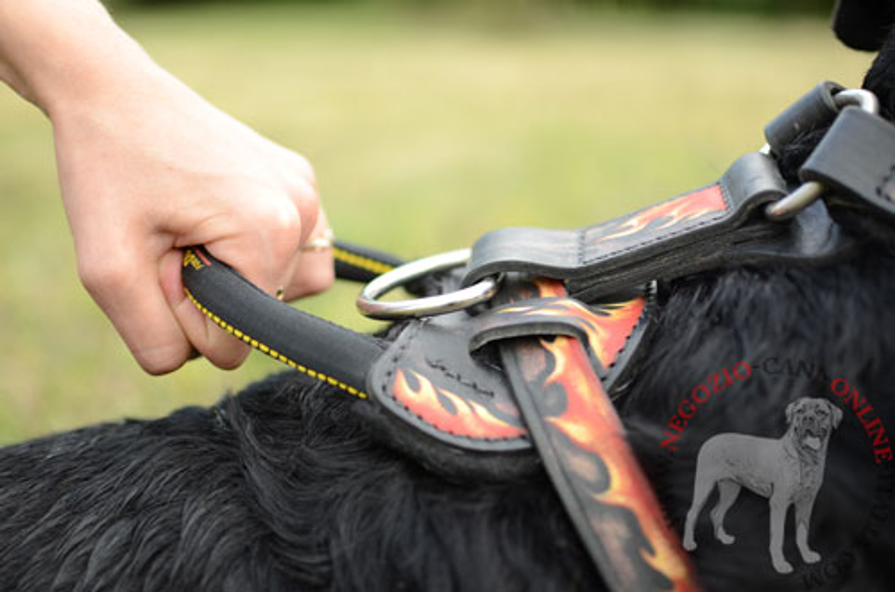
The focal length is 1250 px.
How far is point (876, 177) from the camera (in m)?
0.390
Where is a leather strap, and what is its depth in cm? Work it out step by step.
Location: (668, 236)
Opposite edges: (468, 272), (829, 219)
Apparent size = sqrt((829 - 468)^2 + (272 - 219)^2) = 365 px
True size ≈ 12.5 cm
Distance = focal length * true size / apparent size = 1250 * 12.5 / 365 = 42.8 cm
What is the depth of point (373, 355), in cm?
41.2
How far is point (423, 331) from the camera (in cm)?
43.0
